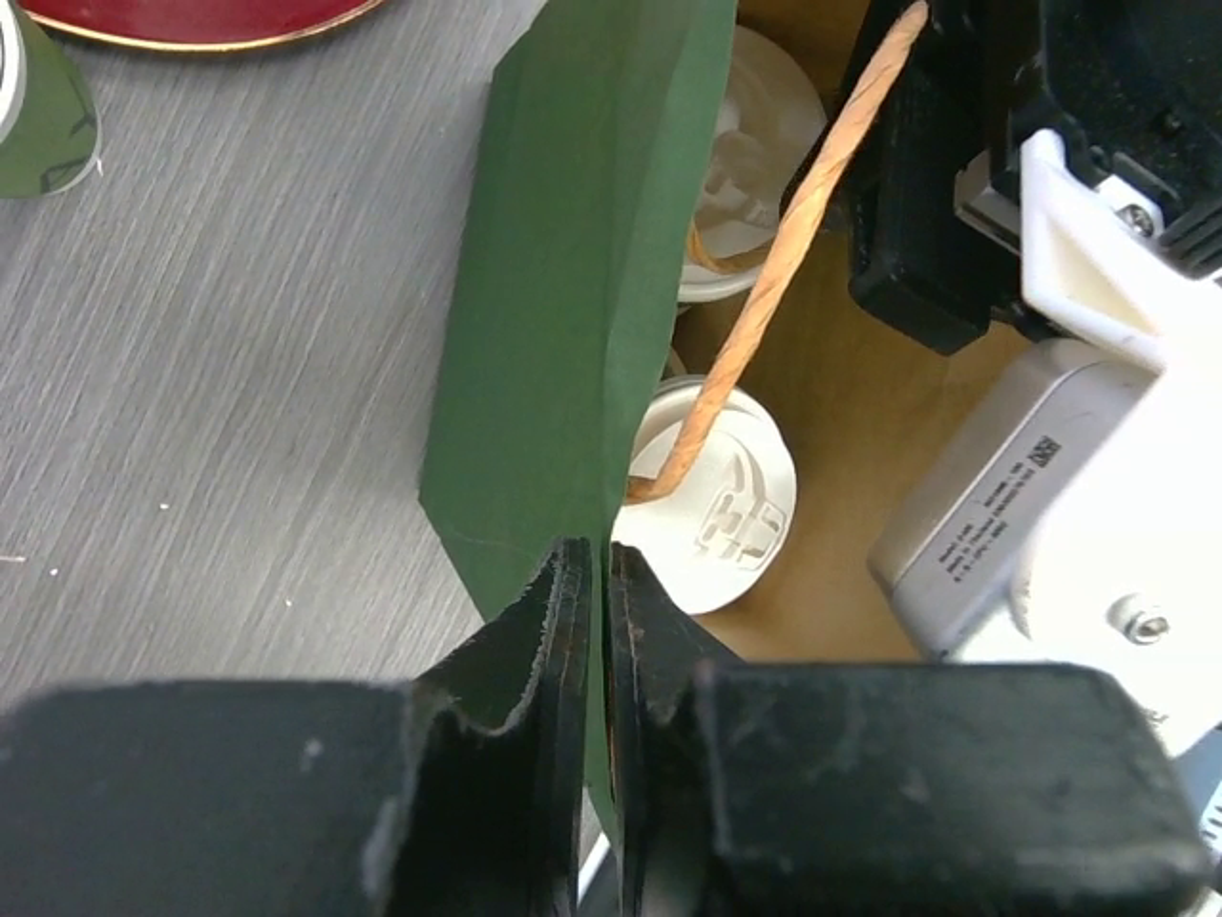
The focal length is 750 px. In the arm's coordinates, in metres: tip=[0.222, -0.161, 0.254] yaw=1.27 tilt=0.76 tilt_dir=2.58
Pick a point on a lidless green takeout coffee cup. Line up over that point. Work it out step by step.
Lidless green takeout coffee cup: pixel (48, 119)
Going straight down, the gripper lands at: (571, 526)
Error right in the image ≈ -0.153 m
Error up in the image ≈ 0.118 m
Image right, in the arm's axes = (cos(yaw), sin(yaw)) = (cos(1.27), sin(1.27)) = (0.296, 0.955)
Image up, in the arm's axes = (-sin(yaw), cos(yaw)) = (-0.955, 0.296)
Move = error right × image right + error up × image up = -0.153 × (0.296, 0.955) + 0.118 × (-0.955, 0.296) = (-0.158, -0.111) m
Target = tip + move = (0.222, -0.161) + (-0.158, -0.111) = (0.064, -0.272) m
Distance to move = √((-0.158)² + (-0.111)²) = 0.193 m
Lined up before the move (within 0.02 m)? 0.193 ≥ 0.02, so no
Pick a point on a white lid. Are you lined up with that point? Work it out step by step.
White lid: pixel (711, 539)
Going straight down, the gripper lands at: (571, 526)
Error right in the image ≈ 0.066 m
Error up in the image ≈ -0.029 m
Image right, in the arm's axes = (cos(yaw), sin(yaw)) = (cos(1.27), sin(1.27)) = (0.296, 0.955)
Image up, in the arm's axes = (-sin(yaw), cos(yaw)) = (-0.955, 0.296)
Move = error right × image right + error up × image up = 0.066 × (0.296, 0.955) + (-0.029) × (-0.955, 0.296) = (0.047, 0.054) m
Target = tip + move = (0.222, -0.161) + (0.047, 0.054) = (0.269, -0.107) m
Distance to move = √(0.047² + 0.054²) = 0.072 m
Lined up (within 0.02 m)? 0.072 ≥ 0.02, so no
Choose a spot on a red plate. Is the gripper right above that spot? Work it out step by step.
Red plate: pixel (197, 37)
Going straight down, the gripper lands at: (571, 526)
Error right in the image ≈ -0.117 m
Error up in the image ≈ 0.167 m
Image right, in the arm's axes = (cos(yaw), sin(yaw)) = (cos(1.27), sin(1.27)) = (0.296, 0.955)
Image up, in the arm's axes = (-sin(yaw), cos(yaw)) = (-0.955, 0.296)
Move = error right × image right + error up × image up = -0.117 × (0.296, 0.955) + 0.167 × (-0.955, 0.296) = (-0.194, -0.062) m
Target = tip + move = (0.222, -0.161) + (-0.194, -0.062) = (0.028, -0.223) m
Distance to move = √((-0.194)² + (-0.062)²) = 0.204 m
Lined up (within 0.02 m)? 0.204 ≥ 0.02, so no
